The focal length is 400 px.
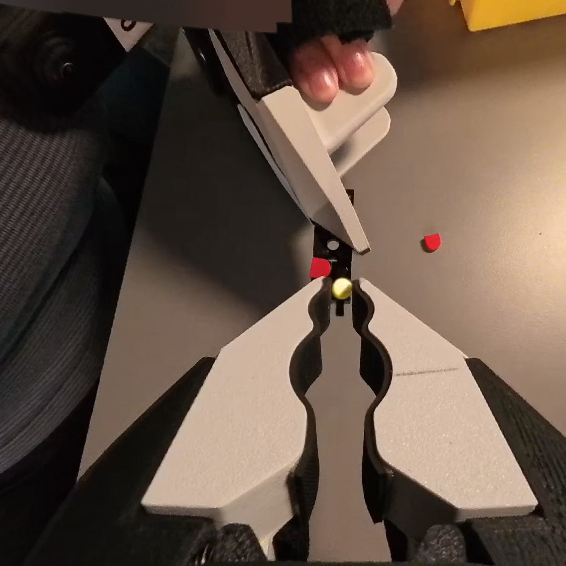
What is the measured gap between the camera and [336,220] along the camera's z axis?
15.5cm

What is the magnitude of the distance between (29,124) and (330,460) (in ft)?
0.692

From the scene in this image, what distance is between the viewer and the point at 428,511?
6.0 cm

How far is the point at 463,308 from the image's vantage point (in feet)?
0.630

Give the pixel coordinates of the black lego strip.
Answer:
(333,254)

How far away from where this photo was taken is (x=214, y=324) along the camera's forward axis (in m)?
0.216

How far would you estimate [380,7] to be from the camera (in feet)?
0.493

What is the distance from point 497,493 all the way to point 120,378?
196 mm

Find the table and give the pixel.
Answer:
[537,203]

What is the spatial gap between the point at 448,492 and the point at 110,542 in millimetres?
53

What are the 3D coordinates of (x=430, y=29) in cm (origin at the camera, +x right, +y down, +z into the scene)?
(9.1, -15.0, 24.5)

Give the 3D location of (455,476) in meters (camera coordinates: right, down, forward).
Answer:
(0.030, 0.033, 0.062)

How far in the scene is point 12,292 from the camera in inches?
8.57

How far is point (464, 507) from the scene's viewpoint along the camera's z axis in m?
0.057

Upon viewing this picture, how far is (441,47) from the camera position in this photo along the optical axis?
240mm

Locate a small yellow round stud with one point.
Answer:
(341, 288)

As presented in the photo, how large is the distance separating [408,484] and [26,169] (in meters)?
0.223
